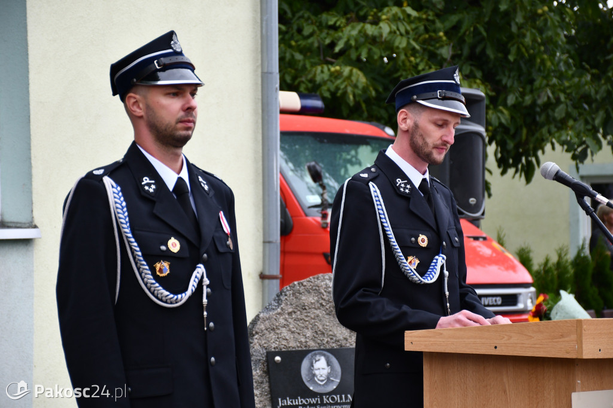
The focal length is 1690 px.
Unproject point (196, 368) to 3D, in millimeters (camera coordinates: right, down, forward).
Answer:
(-345, 515, 5289)

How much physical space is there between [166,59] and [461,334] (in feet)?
4.44

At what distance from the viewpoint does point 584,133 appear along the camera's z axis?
19812mm

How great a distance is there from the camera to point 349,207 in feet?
21.0

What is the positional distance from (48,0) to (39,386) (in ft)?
7.29

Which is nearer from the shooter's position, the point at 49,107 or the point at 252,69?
the point at 49,107

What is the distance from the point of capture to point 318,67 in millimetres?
17797

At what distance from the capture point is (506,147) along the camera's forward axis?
813 inches

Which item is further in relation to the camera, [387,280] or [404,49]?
[404,49]

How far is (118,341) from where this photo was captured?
5.01 meters

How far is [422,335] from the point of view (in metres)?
5.46

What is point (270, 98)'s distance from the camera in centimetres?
1152

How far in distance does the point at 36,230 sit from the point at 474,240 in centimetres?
582

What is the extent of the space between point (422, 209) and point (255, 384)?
311 cm

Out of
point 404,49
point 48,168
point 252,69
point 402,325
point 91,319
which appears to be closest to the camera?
point 91,319

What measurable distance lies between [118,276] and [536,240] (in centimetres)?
3470

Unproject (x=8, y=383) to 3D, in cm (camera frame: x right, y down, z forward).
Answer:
(-162, 97, 920)

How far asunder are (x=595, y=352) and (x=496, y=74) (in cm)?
1594

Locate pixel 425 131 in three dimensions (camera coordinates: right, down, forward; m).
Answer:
(0.46, -0.28, 6.51)

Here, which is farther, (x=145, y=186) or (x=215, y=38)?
(x=215, y=38)

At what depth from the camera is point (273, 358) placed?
9453 millimetres

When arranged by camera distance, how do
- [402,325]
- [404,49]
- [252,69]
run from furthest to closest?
[404,49], [252,69], [402,325]

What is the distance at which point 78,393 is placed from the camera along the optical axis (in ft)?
16.2
